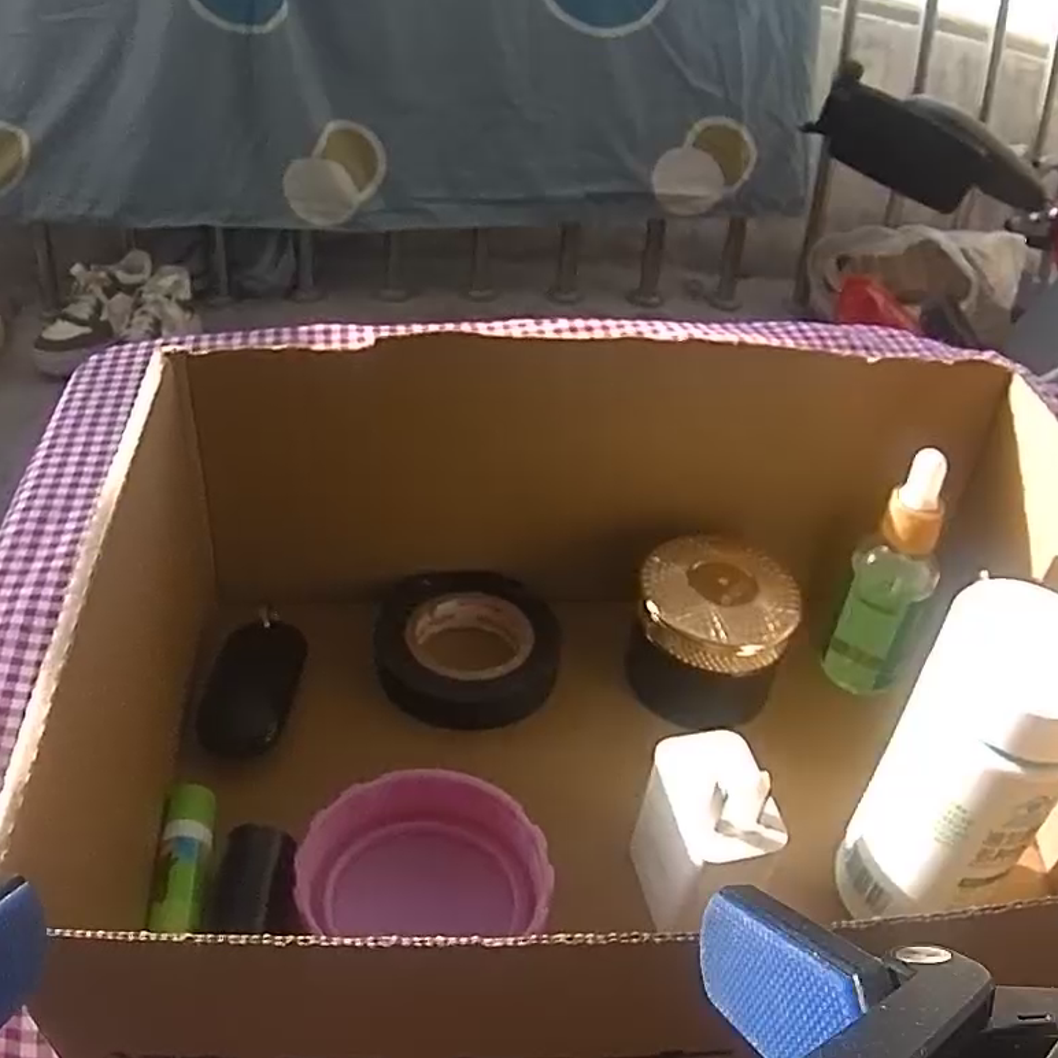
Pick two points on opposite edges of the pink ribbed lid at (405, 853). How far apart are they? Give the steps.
Real size: about 6.6 cm
Edges: (296, 853), (547, 853)
Apparent size = 547 - 296 = 251 px
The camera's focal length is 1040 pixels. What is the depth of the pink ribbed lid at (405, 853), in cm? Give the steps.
Distance = focal length * real size / apparent size = 1040 * 6.6 / 251 = 27.3 cm
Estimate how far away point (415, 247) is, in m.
1.507
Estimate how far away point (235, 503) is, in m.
0.341
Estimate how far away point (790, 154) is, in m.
1.349
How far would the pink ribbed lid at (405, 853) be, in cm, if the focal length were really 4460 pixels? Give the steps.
Distance = focal length * real size / apparent size = 4460 * 6.6 / 251 = 117.3 cm
